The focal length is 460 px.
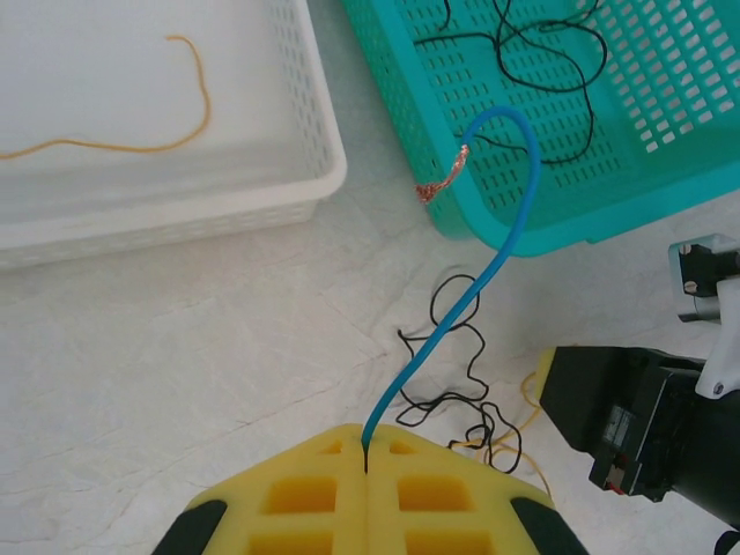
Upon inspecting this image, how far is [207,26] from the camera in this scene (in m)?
0.32

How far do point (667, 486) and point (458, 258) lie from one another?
0.585 ft

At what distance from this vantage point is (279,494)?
7.0cm

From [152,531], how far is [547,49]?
44.4cm

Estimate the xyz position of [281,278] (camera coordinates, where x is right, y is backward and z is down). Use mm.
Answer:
(-53, -296, -1)

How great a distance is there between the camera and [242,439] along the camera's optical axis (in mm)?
270

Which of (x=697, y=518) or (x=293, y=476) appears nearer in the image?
(x=293, y=476)

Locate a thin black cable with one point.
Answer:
(470, 374)

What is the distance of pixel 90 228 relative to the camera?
7.88 inches

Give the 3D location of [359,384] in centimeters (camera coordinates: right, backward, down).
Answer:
(-0.3, -29.2, 6.8)

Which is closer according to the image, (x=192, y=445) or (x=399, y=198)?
(x=192, y=445)

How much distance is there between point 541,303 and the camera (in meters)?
0.33

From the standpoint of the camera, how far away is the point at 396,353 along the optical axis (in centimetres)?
30.2

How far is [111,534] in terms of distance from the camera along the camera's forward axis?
246 millimetres

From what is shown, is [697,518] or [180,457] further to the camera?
[697,518]

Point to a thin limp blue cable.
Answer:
(461, 305)

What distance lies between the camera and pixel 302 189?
22.5 centimetres

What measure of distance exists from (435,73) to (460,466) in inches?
13.40

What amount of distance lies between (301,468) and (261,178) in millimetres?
260
